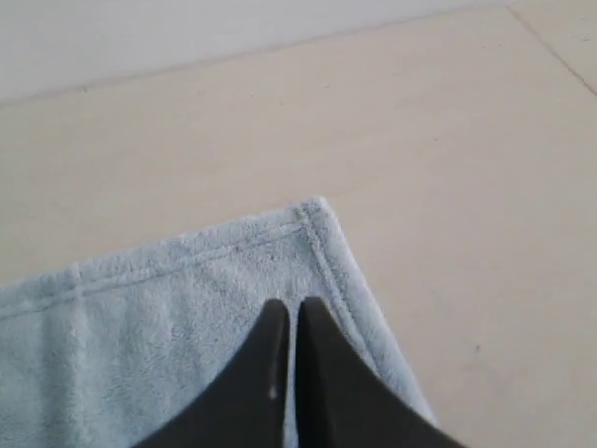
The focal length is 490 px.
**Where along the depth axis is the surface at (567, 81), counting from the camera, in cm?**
About 36.8 cm from the camera.

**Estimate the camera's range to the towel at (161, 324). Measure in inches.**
About 10.3 in from the camera.

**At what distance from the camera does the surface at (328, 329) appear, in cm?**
Somewhere near 10.0 cm.

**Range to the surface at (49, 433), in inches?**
About 9.1 in.

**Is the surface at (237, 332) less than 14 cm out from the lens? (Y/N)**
N

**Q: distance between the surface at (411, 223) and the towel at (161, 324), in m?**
0.154 m

